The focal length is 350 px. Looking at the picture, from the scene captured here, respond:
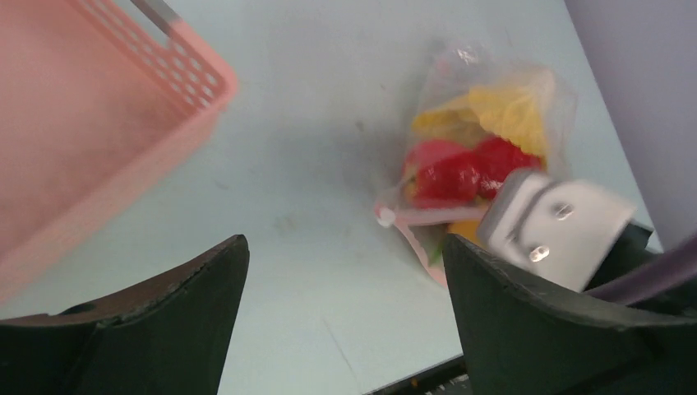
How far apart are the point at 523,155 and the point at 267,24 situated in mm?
300

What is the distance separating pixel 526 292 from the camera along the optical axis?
0.085m

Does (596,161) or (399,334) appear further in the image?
(596,161)

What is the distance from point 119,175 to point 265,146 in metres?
0.150

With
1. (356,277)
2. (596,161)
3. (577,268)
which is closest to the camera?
(577,268)

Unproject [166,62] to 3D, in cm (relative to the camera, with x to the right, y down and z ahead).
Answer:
(-14.2, -10.5, 27.0)

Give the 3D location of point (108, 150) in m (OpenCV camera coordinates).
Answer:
(-0.189, -0.038, 0.274)

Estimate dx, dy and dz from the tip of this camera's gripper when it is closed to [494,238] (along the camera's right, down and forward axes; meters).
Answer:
(0.062, -0.001, -0.002)

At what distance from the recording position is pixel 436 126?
390mm

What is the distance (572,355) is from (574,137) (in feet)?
2.192

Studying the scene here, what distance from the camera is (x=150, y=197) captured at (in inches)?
11.07

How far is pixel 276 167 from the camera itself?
33.9 cm

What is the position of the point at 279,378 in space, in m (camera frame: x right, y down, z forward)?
(-0.059, 0.149, 0.290)

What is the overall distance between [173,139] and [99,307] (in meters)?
0.170

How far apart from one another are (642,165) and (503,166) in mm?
575

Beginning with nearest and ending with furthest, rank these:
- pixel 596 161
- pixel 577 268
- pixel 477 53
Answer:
pixel 577 268
pixel 477 53
pixel 596 161

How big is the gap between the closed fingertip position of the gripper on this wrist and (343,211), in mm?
210

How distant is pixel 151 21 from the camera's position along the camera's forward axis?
243 mm

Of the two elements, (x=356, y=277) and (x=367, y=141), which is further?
(x=367, y=141)

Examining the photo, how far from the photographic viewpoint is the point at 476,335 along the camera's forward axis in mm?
111

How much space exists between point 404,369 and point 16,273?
0.308 metres

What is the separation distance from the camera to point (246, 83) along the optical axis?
0.348 meters

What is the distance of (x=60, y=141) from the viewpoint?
26.1cm

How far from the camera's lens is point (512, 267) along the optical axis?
0.338ft

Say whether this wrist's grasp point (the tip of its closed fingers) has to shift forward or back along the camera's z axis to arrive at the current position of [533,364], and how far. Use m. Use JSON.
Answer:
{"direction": "back", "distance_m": 0.072}

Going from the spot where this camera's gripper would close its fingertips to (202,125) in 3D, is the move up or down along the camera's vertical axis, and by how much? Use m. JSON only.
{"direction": "up", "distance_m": 0.069}

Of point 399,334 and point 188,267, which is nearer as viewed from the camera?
point 188,267
